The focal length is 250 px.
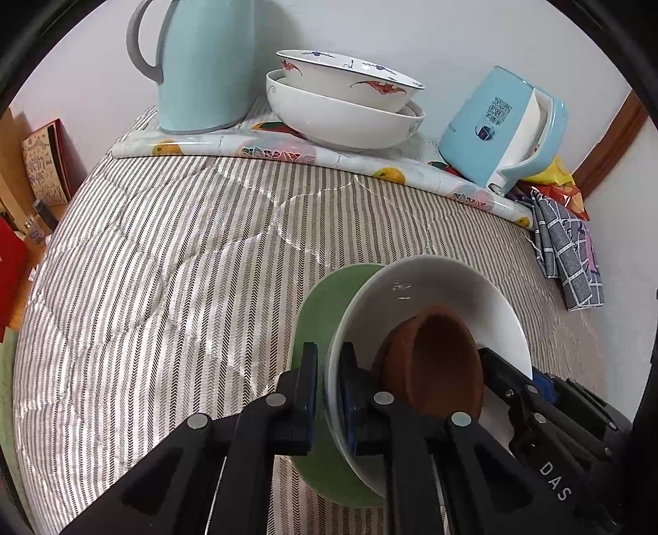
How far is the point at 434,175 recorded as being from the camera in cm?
25.8

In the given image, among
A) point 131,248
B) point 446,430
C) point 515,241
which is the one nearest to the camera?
point 446,430

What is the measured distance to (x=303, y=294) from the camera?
18.1cm

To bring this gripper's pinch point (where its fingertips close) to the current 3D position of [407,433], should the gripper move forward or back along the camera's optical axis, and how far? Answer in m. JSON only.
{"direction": "back", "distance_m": 0.069}

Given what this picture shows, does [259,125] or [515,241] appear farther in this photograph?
[515,241]

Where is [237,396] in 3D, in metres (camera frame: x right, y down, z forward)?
(-0.054, 0.068, 0.139)

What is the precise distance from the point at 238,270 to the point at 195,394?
93mm

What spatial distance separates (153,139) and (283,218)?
19.0 cm

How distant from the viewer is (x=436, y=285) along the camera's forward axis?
0.129m

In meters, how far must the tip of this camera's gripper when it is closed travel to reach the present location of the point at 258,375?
0.050

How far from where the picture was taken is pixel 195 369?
139mm

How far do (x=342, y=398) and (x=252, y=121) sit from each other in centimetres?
33.6

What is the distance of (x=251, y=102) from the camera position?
0.277 m

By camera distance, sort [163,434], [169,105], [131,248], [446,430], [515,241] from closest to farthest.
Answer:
[446,430] → [163,434] → [131,248] → [169,105] → [515,241]

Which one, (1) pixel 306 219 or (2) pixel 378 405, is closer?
(2) pixel 378 405

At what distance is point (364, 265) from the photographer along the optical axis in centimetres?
14.7

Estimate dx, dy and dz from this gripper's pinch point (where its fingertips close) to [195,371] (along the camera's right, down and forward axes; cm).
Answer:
(-8.1, 1.9, 0.8)

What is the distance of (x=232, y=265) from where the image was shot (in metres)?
0.178

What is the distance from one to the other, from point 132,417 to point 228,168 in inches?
9.19

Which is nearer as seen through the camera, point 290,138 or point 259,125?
point 290,138

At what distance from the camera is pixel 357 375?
0.291ft

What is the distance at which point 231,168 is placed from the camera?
22.3 centimetres

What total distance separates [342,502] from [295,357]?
0.252 ft

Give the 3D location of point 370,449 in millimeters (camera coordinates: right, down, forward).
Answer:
(14, 49, 65)

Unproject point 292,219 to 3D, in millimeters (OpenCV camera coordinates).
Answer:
(-28, -57, 209)

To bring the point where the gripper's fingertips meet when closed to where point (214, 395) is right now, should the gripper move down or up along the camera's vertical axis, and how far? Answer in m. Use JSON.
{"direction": "down", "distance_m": 0.032}

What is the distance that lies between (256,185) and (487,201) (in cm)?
28.8
